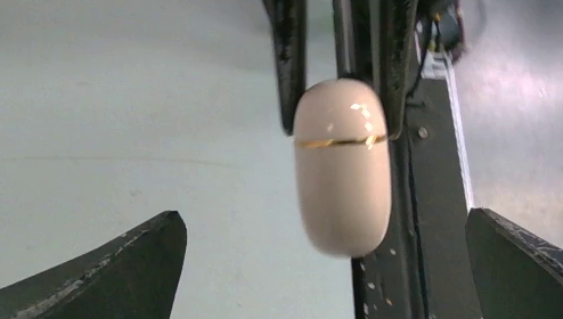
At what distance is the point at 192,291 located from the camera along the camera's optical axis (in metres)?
0.395

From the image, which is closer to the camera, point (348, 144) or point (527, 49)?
point (348, 144)

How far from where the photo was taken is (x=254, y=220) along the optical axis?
1.399 feet

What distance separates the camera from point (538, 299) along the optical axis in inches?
3.61

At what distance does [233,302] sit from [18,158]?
0.656 feet

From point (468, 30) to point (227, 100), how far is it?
30.9cm

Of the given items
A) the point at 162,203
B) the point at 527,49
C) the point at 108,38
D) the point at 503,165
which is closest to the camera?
the point at 162,203

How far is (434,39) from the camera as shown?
53.7 cm

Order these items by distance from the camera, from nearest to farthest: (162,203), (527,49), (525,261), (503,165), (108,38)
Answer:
(525,261), (162,203), (108,38), (503,165), (527,49)

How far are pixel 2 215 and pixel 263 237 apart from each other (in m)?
0.196

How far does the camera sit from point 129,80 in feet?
1.452

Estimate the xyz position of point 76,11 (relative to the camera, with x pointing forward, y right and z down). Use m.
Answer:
(0.452, -0.180, -0.131)

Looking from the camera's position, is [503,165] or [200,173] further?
[503,165]

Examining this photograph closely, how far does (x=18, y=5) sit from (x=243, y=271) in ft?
0.976

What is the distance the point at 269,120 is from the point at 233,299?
0.539 feet

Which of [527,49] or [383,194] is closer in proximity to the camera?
[383,194]

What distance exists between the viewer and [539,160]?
0.525 meters

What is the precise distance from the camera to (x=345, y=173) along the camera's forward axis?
107 mm

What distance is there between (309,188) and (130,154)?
33.7 cm

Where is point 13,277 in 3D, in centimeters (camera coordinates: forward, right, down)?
(36.9, -19.1, 8.4)

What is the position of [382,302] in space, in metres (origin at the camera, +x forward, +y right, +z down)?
(0.426, 0.090, 0.126)

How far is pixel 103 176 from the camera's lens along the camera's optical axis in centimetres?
40.9

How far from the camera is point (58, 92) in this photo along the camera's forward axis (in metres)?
0.423
